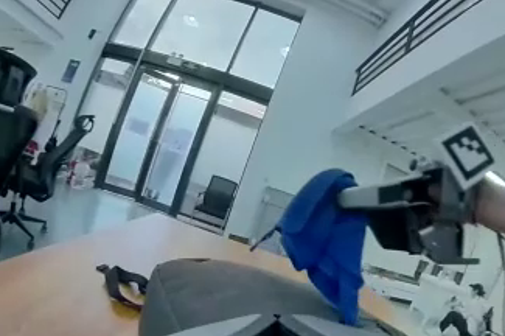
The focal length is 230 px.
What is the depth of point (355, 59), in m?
3.917
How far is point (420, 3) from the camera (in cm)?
248.4
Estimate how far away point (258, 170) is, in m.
3.869
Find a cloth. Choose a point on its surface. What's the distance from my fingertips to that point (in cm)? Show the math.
Where the fingertips would meet: pixel (290, 305), depth: about 11.0 cm
Cloth: pixel (327, 234), depth: about 27.7 cm
Ahead = object depth - fingertip depth = 27.7 - 11.0 = 16.7 cm
Right of the fingertips: about 5.6 cm
Down from the fingertips: about -1.0 cm
Distance = sqrt(ahead^2 + right^2 + down^2) = sqrt(16.7^2 + 5.6^2 + (-1.0)^2) = 17.6 cm
